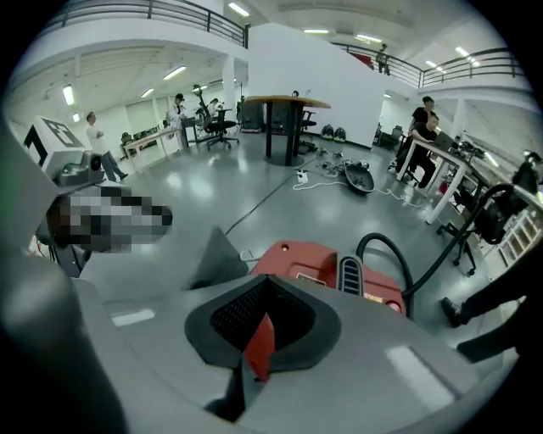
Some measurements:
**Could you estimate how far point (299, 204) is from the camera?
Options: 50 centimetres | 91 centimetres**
91 centimetres

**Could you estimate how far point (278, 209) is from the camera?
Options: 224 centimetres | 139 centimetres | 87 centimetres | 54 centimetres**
87 centimetres

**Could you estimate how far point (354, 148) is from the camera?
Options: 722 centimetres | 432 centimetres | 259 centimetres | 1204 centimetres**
259 centimetres

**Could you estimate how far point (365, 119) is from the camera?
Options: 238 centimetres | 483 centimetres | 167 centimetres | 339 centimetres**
238 centimetres

